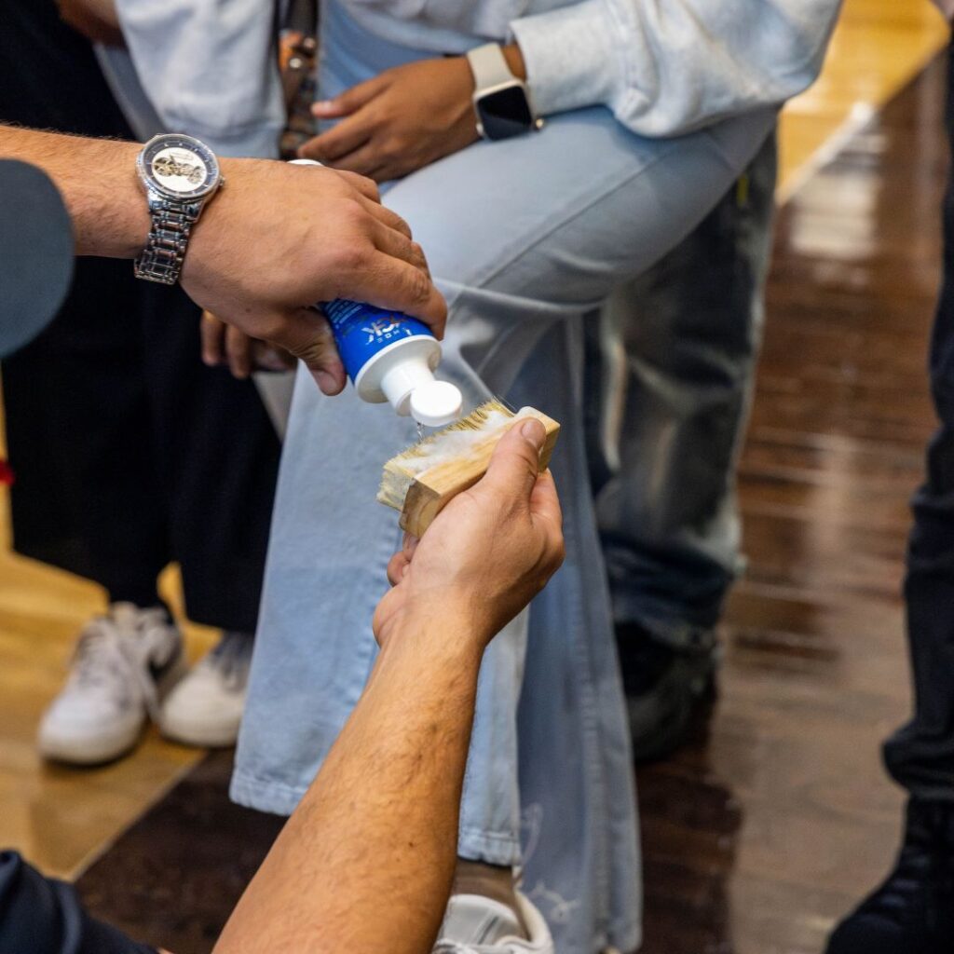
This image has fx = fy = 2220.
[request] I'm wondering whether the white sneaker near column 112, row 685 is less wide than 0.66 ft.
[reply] Yes.
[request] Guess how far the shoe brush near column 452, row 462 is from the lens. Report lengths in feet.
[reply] 4.1 ft.
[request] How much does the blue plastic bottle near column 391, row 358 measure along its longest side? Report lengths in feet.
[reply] 0.6 ft.
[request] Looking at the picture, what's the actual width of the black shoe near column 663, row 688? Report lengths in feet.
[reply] 0.3 ft.
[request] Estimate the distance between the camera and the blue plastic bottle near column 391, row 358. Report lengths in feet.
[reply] 4.1 ft.
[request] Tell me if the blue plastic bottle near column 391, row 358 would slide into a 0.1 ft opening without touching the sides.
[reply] No.
